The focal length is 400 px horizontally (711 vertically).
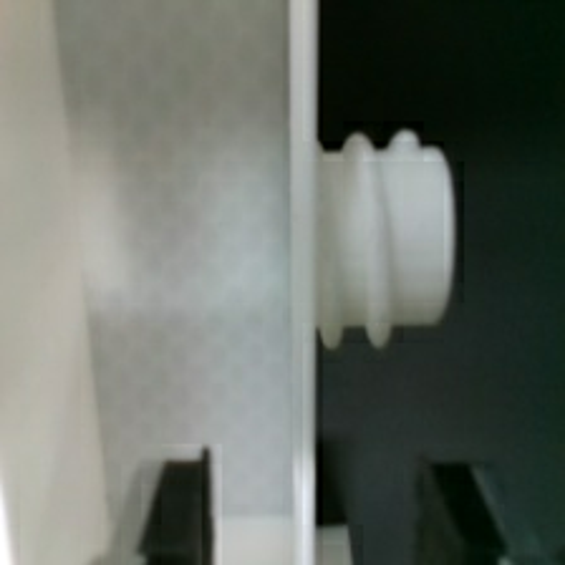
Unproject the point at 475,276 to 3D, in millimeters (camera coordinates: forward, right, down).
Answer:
(122, 58, 0)

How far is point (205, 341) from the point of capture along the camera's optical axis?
4.67 inches

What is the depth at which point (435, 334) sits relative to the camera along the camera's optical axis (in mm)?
126

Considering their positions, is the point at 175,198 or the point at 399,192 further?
the point at 175,198

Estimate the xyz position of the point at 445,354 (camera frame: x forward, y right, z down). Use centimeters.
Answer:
(12.7, 5.0, 1.4)

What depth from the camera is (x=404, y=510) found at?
0.138 m

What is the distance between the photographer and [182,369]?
0.120 meters

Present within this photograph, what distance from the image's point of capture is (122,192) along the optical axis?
0.111 meters

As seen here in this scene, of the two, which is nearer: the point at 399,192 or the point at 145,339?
the point at 399,192

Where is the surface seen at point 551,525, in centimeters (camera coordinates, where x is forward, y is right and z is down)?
(13.9, 9.2, 4.9)

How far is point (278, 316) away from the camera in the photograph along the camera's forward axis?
11.7cm

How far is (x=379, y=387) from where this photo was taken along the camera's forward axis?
129 millimetres

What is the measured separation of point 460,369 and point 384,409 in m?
0.025

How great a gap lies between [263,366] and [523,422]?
0.086 metres

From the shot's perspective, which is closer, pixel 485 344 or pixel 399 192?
pixel 399 192

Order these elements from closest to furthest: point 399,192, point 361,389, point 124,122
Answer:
point 399,192 → point 124,122 → point 361,389

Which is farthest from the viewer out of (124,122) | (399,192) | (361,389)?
(361,389)

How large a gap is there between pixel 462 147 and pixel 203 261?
0.252 feet

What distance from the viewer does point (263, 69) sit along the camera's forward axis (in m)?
0.106

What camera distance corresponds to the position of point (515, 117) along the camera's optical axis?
11.3 centimetres

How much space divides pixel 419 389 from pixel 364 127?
52mm

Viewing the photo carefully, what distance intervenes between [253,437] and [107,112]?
67mm

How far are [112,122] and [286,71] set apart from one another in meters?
0.048
